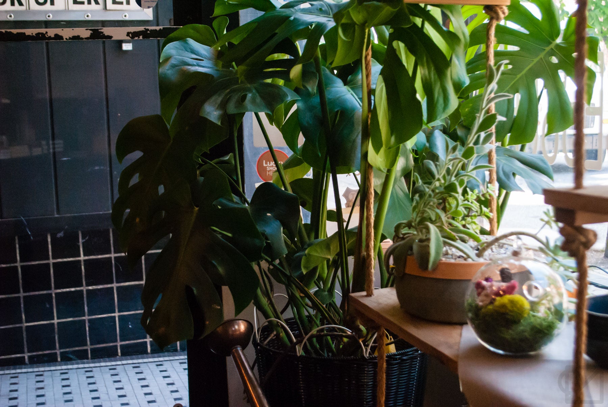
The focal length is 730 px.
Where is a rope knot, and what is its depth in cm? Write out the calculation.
Pixel: (577, 239)
Opposite edges: (563, 240), (596, 238)
Apparent size = √((596 − 563)² + (240 − 238)²) = 33 px
Physical size ≈ 3.5 cm
Distance = focal length × physical size ÷ apparent size = 730 × 3.5 ÷ 33 = 77.4 cm
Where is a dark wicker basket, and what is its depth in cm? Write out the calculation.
Pixel: (338, 377)
Opposite edges: (258, 372), (424, 381)
Apparent size = √((424 − 258)² + (381 − 372)²) = 166 px
Physical size ≈ 31.3 cm
Distance = focal length × physical size ÷ apparent size = 730 × 31.3 ÷ 166 = 137.6 cm
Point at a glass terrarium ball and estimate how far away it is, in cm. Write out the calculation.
Pixel: (516, 305)
Opposite edges: (465, 306), (566, 302)
Apparent size = √((566 − 465)² + (306 − 302)²) = 101 px
Physical size ≈ 12.9 cm
Distance = focal length × physical size ÷ apparent size = 730 × 12.9 ÷ 101 = 93.2 cm
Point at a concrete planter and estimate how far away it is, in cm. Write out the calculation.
Pixel: (436, 289)
Opposite edges: (397, 292), (467, 287)
Apparent size = √((467 − 397)² + (292 − 287)²) = 70 px
Physical size ≈ 10.2 cm
Distance = focal length × physical size ÷ apparent size = 730 × 10.2 ÷ 70 = 106.4 cm
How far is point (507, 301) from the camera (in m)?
0.939
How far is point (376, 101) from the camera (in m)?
1.186
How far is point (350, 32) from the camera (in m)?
1.164
